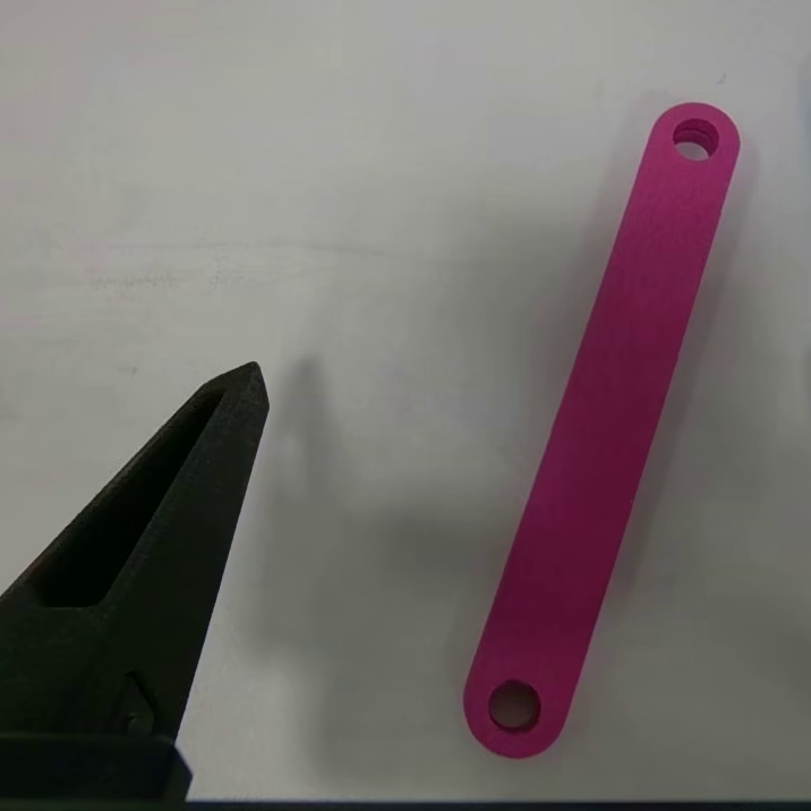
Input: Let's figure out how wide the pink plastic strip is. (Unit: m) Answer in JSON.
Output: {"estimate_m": 0.018}
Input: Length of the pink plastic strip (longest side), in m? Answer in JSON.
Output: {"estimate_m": 0.128}
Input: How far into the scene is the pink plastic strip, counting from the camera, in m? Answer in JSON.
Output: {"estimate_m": 0.134}
